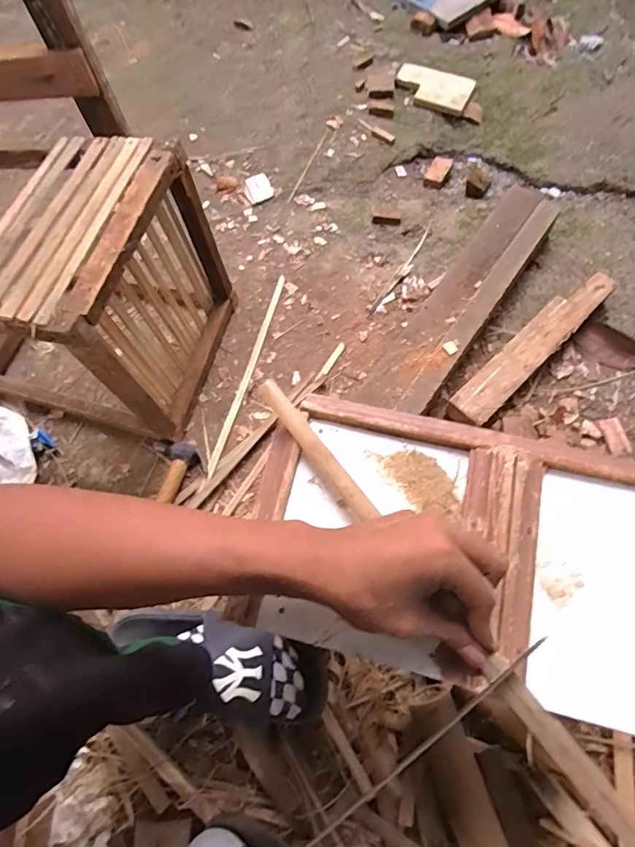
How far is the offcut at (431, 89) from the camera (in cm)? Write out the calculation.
Edges: (395, 79), (471, 99)
True size ≈ 18.0 cm
Apparent size = √((471 - 395)² + (99 - 79)²) = 79 px
Focal length ≈ 480 px
Distance = focal length × true size / apparent size = 480 × 18.0 / 79 = 109.4 cm
